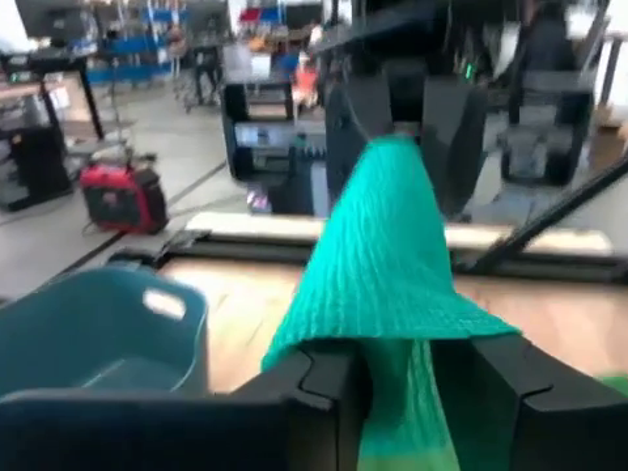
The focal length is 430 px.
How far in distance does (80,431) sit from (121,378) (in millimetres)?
495

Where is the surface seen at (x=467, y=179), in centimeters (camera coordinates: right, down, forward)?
(7.1, -2.6, 18.9)

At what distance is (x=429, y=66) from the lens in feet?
0.680

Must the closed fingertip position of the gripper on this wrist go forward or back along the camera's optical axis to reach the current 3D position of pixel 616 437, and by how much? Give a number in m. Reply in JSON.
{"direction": "back", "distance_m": 0.069}

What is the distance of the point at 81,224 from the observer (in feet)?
9.408

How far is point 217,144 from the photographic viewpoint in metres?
4.214

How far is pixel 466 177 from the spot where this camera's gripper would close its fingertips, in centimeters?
10.5

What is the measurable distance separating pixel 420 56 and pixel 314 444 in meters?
0.209

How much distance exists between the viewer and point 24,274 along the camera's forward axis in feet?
7.640

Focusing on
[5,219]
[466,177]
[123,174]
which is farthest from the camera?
[5,219]

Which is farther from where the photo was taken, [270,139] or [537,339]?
[537,339]

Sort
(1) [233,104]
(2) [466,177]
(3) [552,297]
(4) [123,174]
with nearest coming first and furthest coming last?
(2) [466,177] → (1) [233,104] → (3) [552,297] → (4) [123,174]

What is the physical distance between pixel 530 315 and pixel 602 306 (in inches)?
4.05

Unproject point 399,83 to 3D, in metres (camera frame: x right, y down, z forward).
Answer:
(0.042, -0.074, 0.202)

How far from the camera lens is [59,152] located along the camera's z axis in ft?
10.911

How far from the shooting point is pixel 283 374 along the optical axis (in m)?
0.064

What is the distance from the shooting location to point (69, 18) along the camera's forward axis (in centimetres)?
360.3

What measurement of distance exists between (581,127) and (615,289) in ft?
1.546

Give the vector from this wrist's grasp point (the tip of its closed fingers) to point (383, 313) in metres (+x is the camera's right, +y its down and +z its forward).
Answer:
(-0.007, -0.005, -0.027)

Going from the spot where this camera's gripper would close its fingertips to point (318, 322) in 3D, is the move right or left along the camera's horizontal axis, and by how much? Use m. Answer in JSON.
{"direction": "left", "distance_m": 0.020}

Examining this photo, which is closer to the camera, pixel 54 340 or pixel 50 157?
pixel 54 340

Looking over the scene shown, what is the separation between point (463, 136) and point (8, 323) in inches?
17.05

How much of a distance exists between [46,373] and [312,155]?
15.16 inches

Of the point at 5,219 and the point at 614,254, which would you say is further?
the point at 5,219

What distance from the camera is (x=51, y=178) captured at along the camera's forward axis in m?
3.300

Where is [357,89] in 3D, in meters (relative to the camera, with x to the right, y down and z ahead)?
(0.020, -0.066, 0.191)

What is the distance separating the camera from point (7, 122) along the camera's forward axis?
3.145 metres
